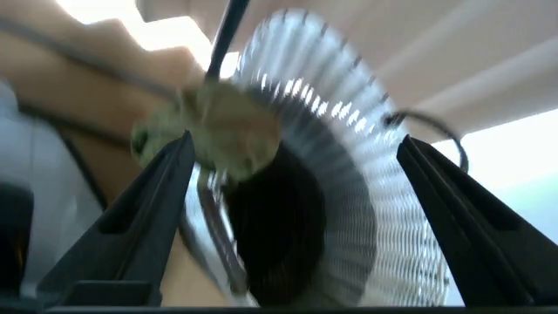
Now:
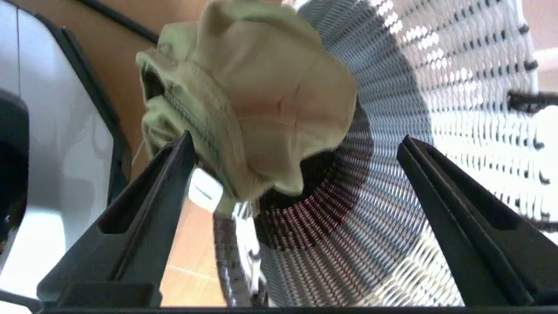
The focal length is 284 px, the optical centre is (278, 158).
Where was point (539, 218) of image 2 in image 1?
hidden
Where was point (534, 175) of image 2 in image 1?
hidden
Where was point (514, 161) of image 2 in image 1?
hidden
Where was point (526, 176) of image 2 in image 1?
hidden
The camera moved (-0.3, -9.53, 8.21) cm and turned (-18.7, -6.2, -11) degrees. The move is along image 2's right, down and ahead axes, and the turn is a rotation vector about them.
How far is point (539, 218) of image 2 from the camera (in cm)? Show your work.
Same point in image 1: hidden, so can't triangulate
Estimated depth: about 28.9 cm
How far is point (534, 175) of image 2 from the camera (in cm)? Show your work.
Same point in image 1: hidden, so can't triangulate
Estimated depth: about 28.6 cm
